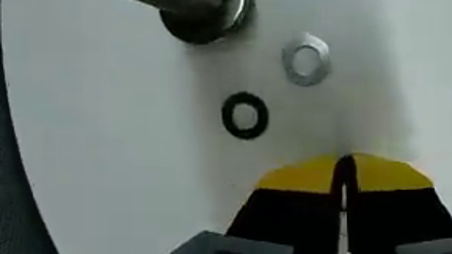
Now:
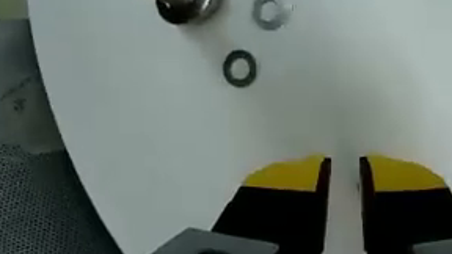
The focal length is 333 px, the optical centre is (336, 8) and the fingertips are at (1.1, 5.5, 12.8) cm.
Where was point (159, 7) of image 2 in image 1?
[163, 15]
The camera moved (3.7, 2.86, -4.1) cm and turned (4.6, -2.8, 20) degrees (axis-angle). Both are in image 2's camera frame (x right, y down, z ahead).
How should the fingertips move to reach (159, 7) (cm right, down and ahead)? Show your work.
Same point in image 1: (163, 15)
Lens distortion: large, but it has little effect on this depth
Without the rotation = (163, 15) rotated by (-4.6, 2.8, -20) degrees = (198, 96)
Disparity in y = 96 - 7 = 89 px
Pixels from centre = 96 - 8 = 88 px
Depth = (focal length · move down - pixels from centre · move ahead) / disparity = (333 · 2.86 - 88 · (-4.1)) / 89 = (952.38 - (-360.8)) / 89 = 1313.18 / 89 = 14.8 cm
Right of the camera ≈ -8.8 cm
Down from the camera ≈ -0.1 cm
Offset = (right, down, depth) - fingertips = (-8.8, -0.1, 14.8) - (1.1, 5.5, 12.8) = (-9.9, -5.6, 2.0) cm
If I closed now, would that point be between the fingertips? no
